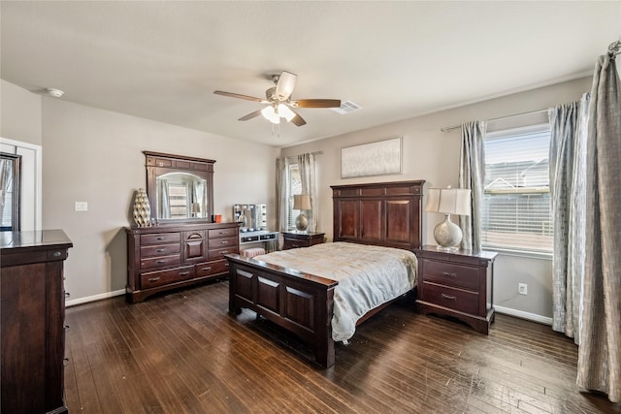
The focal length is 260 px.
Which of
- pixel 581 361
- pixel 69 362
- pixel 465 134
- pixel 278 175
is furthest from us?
pixel 278 175

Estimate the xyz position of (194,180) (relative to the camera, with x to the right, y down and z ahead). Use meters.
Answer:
(-2.09, -0.47, 4.60)

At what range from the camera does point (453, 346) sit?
2.43 m

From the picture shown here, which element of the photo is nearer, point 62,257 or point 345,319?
point 62,257

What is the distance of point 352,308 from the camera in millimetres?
2340

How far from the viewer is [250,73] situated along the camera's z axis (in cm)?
256

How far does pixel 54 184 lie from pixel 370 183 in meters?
4.41

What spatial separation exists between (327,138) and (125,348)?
4322 millimetres

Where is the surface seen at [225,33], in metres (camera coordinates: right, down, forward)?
(-0.66, -1.35, 1.99)

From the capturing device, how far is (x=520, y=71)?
258 cm

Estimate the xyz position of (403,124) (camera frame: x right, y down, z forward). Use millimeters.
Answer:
(1461, -1300, 4027)

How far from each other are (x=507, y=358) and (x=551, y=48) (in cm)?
272

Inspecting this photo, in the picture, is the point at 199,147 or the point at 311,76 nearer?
the point at 311,76

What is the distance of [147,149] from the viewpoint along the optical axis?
4.08 m

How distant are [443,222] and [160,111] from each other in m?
4.19

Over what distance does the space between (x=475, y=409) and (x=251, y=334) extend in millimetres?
1947

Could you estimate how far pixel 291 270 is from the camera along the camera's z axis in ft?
8.14

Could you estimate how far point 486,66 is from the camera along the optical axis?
2.48m

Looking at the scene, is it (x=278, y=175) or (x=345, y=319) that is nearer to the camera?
(x=345, y=319)

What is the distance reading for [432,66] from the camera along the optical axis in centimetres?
249

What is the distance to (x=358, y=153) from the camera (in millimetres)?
4562

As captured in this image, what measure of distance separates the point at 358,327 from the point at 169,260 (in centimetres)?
290

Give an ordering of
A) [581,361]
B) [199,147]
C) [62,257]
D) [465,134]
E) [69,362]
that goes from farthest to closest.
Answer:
[199,147], [465,134], [69,362], [581,361], [62,257]
